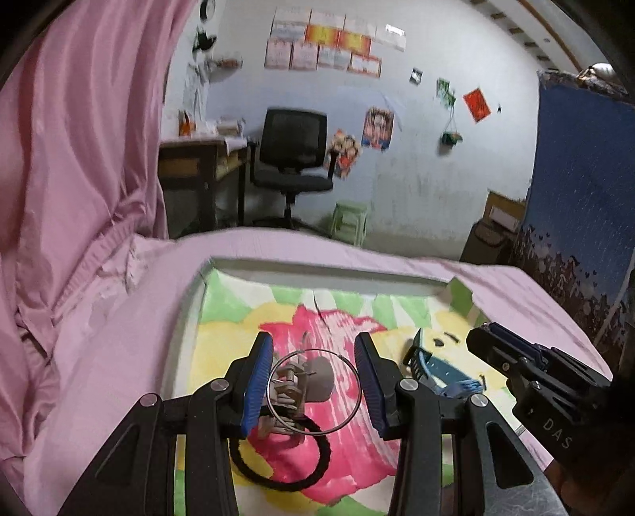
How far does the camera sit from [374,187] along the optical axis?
198.1cm

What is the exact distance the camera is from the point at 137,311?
206 millimetres

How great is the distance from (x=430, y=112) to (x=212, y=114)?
6.080 feet

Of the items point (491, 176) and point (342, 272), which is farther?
point (491, 176)

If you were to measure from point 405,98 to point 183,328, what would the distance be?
7.525 feet

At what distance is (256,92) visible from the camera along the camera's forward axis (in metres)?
1.433

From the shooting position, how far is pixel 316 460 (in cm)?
12.2

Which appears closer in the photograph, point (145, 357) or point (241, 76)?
point (145, 357)

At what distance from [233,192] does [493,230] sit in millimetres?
1880

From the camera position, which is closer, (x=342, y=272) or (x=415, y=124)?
(x=342, y=272)

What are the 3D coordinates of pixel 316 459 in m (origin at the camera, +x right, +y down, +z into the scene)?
(0.002, 0.115, 0.123)

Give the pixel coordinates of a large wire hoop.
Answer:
(314, 390)

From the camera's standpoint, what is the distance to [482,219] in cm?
133.8

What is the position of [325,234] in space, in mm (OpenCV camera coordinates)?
(94, -325, 1875)

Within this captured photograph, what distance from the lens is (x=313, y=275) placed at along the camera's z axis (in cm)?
29.0

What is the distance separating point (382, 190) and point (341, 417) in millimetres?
2118

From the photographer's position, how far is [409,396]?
0.066 m

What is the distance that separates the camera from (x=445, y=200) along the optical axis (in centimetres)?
212.0
